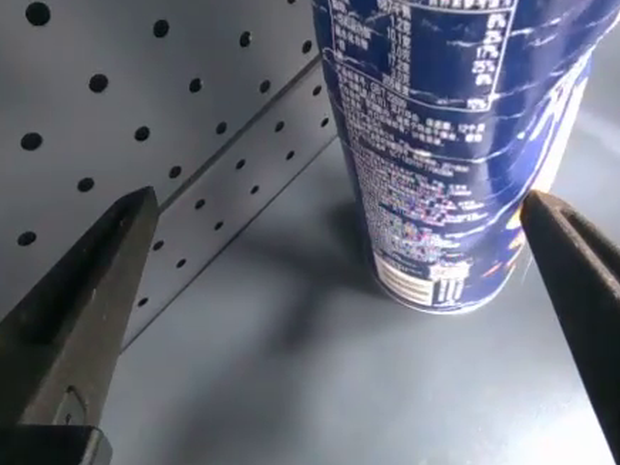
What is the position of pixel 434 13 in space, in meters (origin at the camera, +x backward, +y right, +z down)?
(-0.080, 0.022, -0.038)

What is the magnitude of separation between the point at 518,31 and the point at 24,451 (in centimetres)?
10.0

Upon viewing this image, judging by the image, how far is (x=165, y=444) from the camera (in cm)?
19.8

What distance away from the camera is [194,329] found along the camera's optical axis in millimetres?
217

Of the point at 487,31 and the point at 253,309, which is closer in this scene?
the point at 487,31

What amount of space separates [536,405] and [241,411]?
11.9 centimetres

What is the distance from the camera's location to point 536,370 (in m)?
0.185

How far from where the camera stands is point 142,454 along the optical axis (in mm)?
198

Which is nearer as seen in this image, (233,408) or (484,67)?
(484,67)

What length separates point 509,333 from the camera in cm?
19.2

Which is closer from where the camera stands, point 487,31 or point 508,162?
point 487,31

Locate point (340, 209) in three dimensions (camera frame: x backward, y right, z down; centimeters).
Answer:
(-22.9, 1.5, -1.1)

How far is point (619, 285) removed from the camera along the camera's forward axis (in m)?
0.090

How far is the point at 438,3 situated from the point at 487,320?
0.149m

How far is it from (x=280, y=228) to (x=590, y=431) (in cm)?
15.2

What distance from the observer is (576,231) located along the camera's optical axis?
10.5 cm

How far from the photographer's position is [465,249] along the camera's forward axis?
14.6 cm
